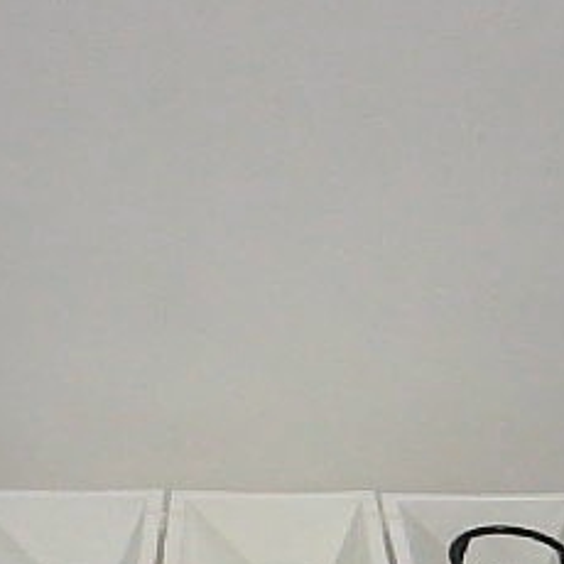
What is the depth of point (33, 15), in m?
0.824
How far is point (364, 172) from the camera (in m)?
0.866
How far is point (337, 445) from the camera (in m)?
0.954
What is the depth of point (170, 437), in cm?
95.2
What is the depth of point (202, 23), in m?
0.825
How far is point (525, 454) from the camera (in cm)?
95.4
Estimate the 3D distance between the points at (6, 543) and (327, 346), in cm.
28.5
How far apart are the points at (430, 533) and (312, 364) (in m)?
0.157
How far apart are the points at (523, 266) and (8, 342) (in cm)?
39.0
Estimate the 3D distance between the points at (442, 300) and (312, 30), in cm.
21.6
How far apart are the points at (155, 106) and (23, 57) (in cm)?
9.6
